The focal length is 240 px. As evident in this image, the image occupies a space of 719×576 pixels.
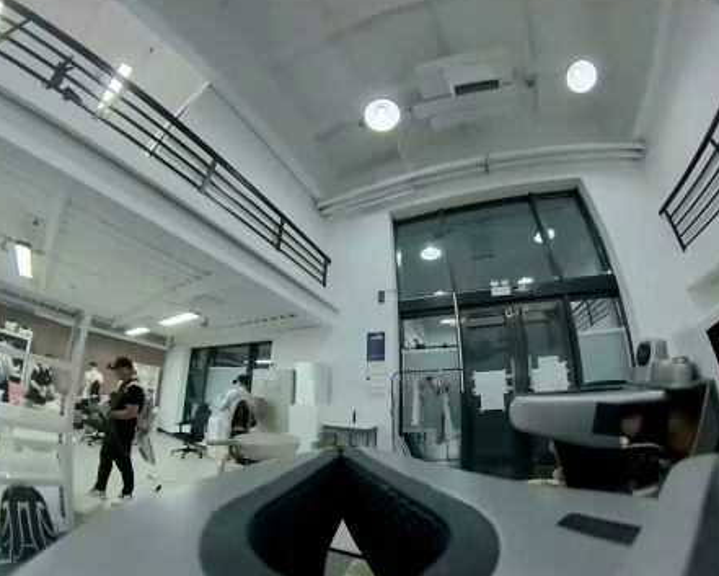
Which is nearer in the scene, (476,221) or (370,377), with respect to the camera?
(370,377)

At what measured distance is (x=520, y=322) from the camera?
3002mm

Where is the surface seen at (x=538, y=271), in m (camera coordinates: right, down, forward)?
(2.572, -0.303, 3.193)

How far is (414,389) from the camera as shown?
9.131 ft

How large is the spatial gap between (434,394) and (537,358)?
1.44m

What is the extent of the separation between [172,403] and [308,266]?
4622mm

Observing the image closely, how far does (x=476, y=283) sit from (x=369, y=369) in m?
2.02

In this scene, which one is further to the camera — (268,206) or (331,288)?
(331,288)

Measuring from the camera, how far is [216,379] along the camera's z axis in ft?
15.46

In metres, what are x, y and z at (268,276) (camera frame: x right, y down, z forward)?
(-1.018, -0.145, 2.661)

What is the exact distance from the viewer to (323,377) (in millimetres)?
3346

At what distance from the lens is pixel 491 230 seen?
374.3cm

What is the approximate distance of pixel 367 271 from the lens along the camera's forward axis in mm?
4021

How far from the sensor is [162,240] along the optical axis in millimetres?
1728

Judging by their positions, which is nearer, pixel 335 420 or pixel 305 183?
pixel 335 420

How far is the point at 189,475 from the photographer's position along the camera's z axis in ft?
7.80

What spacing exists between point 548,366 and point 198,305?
5272mm

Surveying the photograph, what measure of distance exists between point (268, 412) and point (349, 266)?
2.69 m

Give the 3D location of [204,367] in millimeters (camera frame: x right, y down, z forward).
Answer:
(-3620, 1790, 4891)

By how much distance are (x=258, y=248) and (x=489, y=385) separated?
3229mm

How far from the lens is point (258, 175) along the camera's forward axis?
3.21 meters
